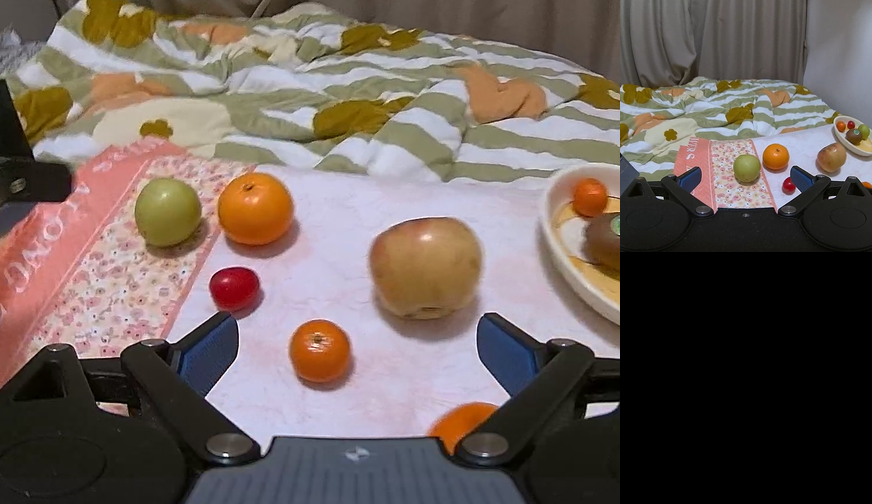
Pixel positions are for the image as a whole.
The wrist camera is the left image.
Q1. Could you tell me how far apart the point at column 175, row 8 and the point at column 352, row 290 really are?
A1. 138.8cm

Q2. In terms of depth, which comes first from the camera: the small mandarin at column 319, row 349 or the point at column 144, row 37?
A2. the small mandarin at column 319, row 349

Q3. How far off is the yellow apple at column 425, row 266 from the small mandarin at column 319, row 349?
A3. 7.7cm

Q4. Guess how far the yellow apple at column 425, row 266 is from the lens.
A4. 24.7cm

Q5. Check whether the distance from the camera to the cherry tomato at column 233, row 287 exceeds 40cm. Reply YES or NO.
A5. NO

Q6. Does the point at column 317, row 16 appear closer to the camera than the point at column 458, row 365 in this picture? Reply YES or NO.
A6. NO

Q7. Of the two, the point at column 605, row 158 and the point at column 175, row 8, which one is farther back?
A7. the point at column 175, row 8

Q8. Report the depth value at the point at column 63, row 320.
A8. 29.5cm

